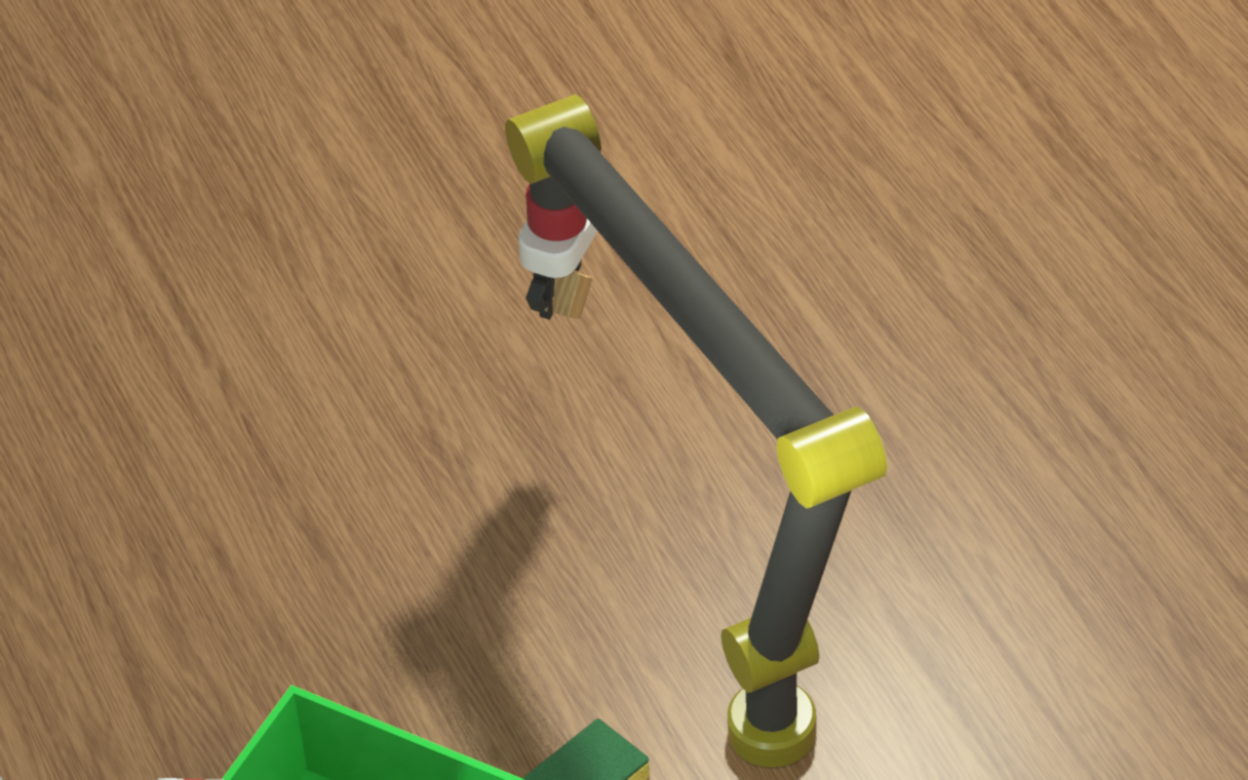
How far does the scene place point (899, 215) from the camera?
3.935m

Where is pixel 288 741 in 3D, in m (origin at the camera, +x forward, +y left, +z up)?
(3.403, 0.310, -0.324)

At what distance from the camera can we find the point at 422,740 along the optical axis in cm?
333.5

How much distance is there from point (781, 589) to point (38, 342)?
3.345 feet

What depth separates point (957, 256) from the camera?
12.761 ft

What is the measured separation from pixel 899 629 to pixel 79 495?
2.754 ft

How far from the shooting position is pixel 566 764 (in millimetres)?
3421

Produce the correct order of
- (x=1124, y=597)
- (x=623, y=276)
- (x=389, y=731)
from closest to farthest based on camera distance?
(x=389, y=731), (x=1124, y=597), (x=623, y=276)

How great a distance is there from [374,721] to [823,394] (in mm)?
665

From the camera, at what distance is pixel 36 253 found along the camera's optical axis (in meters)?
3.954

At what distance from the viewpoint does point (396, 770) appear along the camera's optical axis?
338.5cm

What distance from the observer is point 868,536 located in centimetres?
363.3

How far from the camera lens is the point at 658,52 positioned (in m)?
4.129

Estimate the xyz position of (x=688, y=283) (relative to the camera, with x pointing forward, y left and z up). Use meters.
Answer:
(3.188, -0.056, 0.092)

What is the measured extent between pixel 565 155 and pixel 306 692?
0.546m

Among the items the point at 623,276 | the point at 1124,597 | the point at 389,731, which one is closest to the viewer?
the point at 389,731

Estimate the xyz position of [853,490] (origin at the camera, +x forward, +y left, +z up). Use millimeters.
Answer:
(3674, -229, -101)

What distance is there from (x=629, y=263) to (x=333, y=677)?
0.558m

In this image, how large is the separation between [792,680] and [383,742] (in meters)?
0.378

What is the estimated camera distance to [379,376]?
3.809 meters

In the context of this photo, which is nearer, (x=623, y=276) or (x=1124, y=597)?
(x=1124, y=597)
